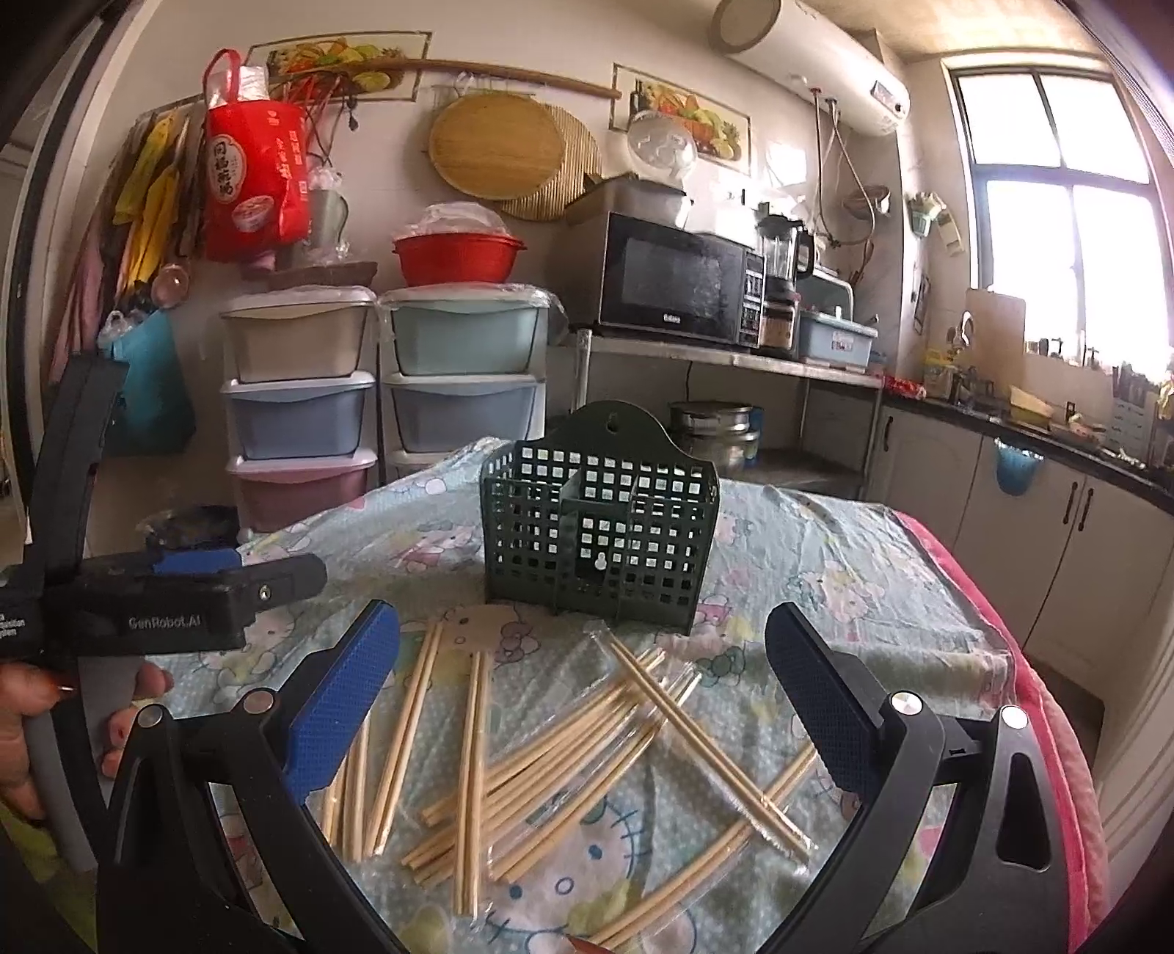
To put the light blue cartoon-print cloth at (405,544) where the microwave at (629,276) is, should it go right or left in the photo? Right
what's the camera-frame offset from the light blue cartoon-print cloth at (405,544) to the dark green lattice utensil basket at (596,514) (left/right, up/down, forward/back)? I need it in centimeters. Right 19.2 cm, up 4.1 cm, back 11.0 cm
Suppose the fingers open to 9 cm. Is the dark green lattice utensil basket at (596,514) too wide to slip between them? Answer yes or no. Yes
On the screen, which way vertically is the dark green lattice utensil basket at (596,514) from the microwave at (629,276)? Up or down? Down
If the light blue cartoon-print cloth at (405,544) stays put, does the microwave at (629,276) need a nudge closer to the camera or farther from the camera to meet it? Closer
